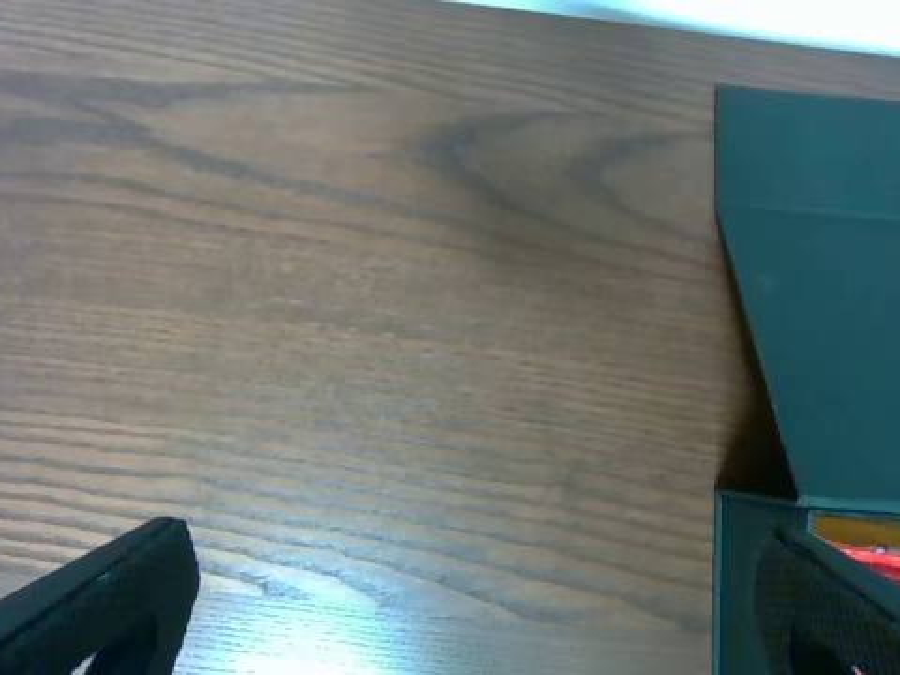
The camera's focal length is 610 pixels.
[request] How far in front of the tool tip does the lid at (897, 263) sit along the approach axis, ignoring sideways offset in mm? Roughly is fine. Answer in JSON.
[reply] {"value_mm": 257}
[request] Before grasping the lid at (897, 263), should you move the gripper right? Answer in JSON.
[reply] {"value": true}
